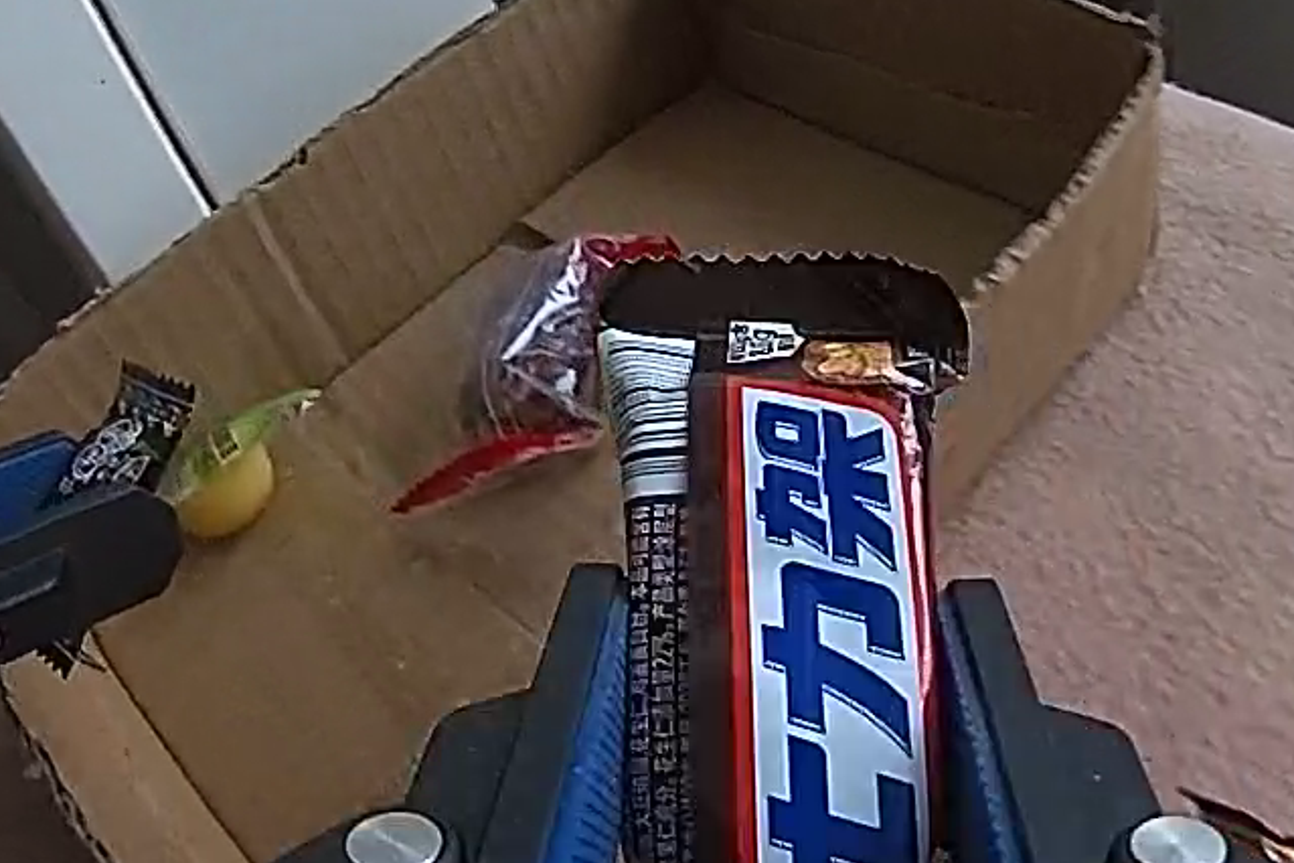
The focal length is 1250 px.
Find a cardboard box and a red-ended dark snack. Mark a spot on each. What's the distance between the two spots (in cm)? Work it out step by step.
Cardboard box: pixel (744, 86), depth ≈ 36.4 cm
Red-ended dark snack: pixel (766, 387), depth ≈ 11.6 cm
Gap in the image plane ≈ 6.9 cm
Depth gap = 36.4 − 11.6 = 24.8 cm
Distance = √(gap in the image plane² + depth gap²) = √(6.9² + 24.8²) = 25.7 cm
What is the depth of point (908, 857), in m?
0.092
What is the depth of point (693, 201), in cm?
33.5
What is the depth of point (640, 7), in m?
0.349
